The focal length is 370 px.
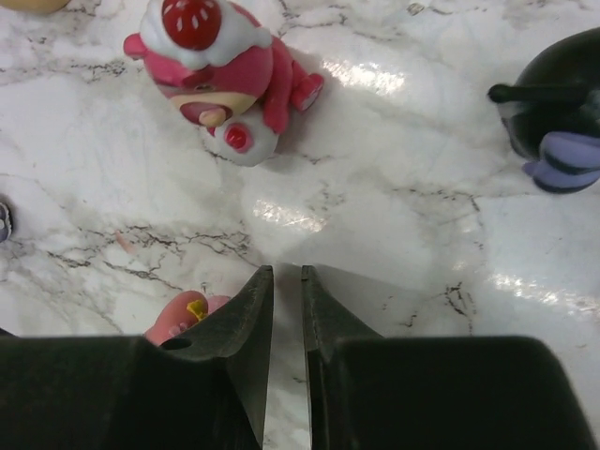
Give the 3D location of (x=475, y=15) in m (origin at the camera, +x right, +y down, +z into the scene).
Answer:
(0.055, -0.067, 0.115)

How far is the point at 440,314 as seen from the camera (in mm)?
138

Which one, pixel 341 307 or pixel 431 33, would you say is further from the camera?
pixel 431 33

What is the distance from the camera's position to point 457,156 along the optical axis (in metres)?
0.12

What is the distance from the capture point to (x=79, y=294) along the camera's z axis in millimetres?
201

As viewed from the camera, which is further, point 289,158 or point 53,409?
point 289,158

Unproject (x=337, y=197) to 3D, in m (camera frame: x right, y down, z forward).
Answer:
(0.013, -0.011, 0.142)

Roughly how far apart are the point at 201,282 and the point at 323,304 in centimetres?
8.8

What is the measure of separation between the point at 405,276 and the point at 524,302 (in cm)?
4.1

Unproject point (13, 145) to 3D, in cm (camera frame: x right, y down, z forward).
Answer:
(-15.3, -4.3, 19.3)

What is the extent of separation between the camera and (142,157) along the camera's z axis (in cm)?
16.7

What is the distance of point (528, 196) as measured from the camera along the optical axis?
12.1 centimetres

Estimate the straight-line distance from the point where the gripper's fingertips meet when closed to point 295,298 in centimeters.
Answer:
1.4

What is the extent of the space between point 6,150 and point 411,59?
20.9 centimetres

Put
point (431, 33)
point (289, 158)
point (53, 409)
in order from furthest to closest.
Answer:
point (289, 158) > point (431, 33) > point (53, 409)

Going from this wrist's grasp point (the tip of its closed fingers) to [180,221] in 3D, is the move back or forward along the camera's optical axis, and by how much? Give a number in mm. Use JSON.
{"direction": "forward", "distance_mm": 19}

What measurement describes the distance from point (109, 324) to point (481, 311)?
183 millimetres

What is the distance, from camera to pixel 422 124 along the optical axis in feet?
0.42

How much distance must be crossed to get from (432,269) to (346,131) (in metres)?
0.06

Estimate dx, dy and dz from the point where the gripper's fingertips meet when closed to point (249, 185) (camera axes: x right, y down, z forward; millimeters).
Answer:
(-16, -37, 4)

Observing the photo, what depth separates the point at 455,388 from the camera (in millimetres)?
31

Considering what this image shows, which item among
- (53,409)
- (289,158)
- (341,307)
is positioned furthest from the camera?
(289,158)

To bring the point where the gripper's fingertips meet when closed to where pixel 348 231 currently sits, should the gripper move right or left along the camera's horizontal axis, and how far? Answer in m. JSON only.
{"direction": "right", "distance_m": 0.024}

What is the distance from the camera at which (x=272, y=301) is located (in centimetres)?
13.4

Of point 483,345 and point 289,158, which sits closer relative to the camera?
point 483,345

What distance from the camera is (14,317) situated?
0.22m

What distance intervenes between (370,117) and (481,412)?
0.12 meters
